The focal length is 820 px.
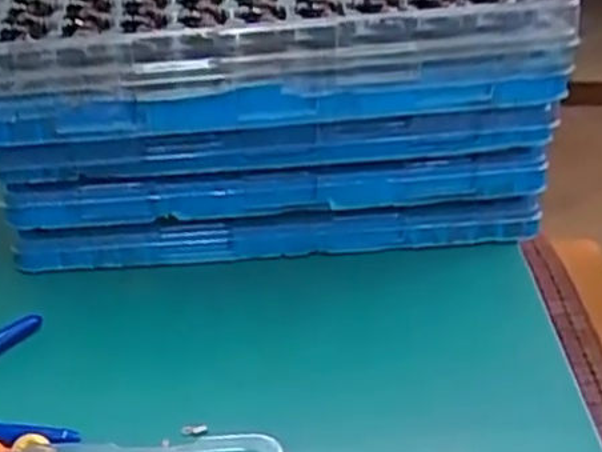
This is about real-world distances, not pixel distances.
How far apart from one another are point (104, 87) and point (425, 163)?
215 millimetres

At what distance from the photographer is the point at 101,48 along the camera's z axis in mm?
486

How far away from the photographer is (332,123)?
52.1 centimetres

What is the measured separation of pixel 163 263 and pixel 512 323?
0.29 metres

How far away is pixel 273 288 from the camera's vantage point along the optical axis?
24.10 inches

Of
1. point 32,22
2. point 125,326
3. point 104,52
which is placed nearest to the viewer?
point 104,52

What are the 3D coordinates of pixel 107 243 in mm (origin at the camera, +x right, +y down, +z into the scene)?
(-133, 12, 559)

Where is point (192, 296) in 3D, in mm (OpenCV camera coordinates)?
(-81, 52, 607)

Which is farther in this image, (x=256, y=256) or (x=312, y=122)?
(x=256, y=256)

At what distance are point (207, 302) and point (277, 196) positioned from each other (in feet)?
0.36

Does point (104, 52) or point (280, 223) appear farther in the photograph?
point (280, 223)

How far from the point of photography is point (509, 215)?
58.9 centimetres

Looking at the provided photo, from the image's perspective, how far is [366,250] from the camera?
587 mm

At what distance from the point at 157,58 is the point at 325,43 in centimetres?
10.1

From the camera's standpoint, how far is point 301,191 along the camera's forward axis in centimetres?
56.0

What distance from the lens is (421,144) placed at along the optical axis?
549mm

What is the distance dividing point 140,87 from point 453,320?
322 millimetres

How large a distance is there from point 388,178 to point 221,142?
119mm

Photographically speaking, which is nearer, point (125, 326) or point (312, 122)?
point (312, 122)

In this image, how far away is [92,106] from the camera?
0.49 m

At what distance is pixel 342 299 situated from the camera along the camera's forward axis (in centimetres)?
63.2

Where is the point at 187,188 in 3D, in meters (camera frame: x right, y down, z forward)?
(-0.075, -0.024, 0.543)

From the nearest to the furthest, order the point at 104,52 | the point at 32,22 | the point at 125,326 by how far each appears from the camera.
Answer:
the point at 104,52
the point at 32,22
the point at 125,326
